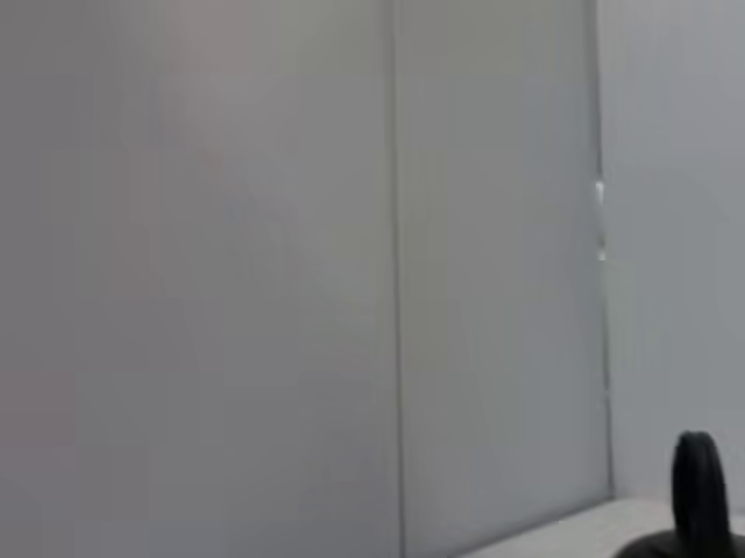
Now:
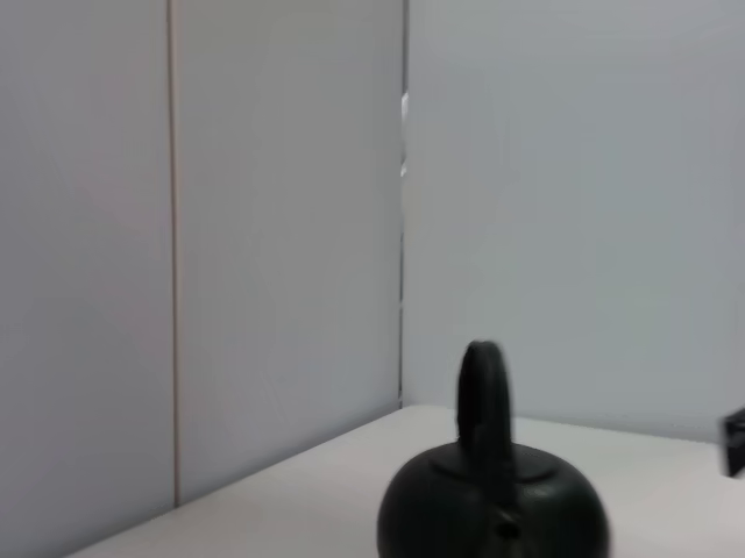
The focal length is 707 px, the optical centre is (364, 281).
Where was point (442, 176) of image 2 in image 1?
[648, 264]
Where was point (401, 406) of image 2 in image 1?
[612, 498]
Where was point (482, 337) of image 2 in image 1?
[694, 428]
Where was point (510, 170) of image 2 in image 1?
[721, 257]
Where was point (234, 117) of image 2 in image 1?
[449, 225]
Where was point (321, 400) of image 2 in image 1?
[532, 485]
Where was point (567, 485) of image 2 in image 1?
out of view
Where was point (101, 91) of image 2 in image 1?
[347, 213]
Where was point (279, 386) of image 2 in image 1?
[492, 468]
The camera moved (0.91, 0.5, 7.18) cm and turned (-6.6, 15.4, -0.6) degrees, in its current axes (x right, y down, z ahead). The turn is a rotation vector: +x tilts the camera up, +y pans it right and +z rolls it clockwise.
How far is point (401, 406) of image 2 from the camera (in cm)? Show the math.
In image 1: (612, 498)
Lens distortion: small
Corrected for the turn = (612, 498) rotated by (6.6, -15.4, 0.6) degrees = (407, 404)
Shift in x = 407 - 401 = 6 px, too small to triangulate
Depth ~ 92.7 cm
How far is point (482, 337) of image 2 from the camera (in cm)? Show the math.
In image 1: (694, 428)
Lens distortion: small
Corrected for the turn = (694, 428) rotated by (6.6, -15.4, 0.6) degrees = (479, 338)
Shift in x = 479 - 482 = -3 px, too small to triangulate
Depth ~ 87.0 cm
